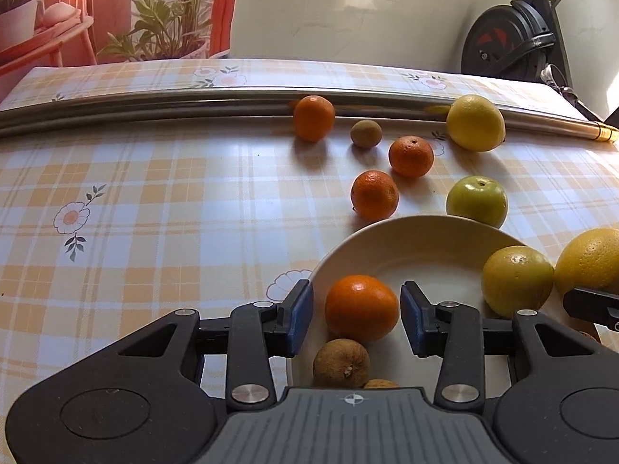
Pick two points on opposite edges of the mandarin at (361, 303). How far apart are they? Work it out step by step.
Actual size ≈ 3.4 cm
Edges: (361, 274), (361, 343)
Size in pixels = 343 − 274 = 69 px
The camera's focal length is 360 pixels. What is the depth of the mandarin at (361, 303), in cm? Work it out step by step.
Depth = focal length × actual size / size in pixels = 360 × 3.4 / 69 = 17.7 cm
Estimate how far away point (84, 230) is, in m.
0.195
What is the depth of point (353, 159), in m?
0.308
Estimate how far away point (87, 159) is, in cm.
23.8
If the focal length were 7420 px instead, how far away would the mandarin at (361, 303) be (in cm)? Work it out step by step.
Depth = focal length × actual size / size in pixels = 7420 × 3.4 / 69 = 365.6 cm
